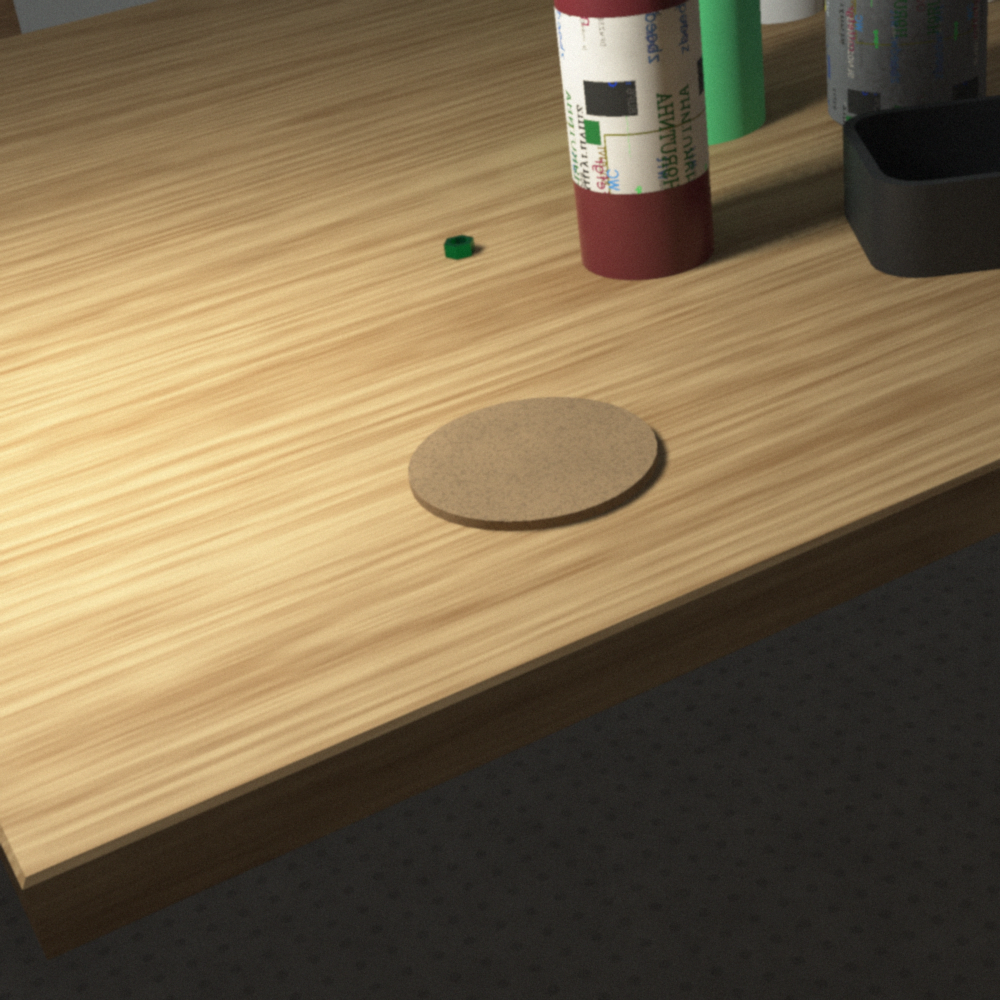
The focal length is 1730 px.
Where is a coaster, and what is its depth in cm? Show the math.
Pixel: (533, 464)
Edges: (409, 481), (656, 446)
Apparent size = sqrt((656 - 409)**2 + (481 - 446)**2) = 249 px
Actual size ~ 8.9 cm
Distance = focal length * actual size / apparent size = 1730 * 8.9 / 249 = 61.8 cm
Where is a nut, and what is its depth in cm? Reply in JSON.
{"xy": [459, 247], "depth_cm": 79.6}
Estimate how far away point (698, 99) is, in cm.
72.8
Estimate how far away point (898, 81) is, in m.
0.844
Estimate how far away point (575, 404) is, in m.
0.652
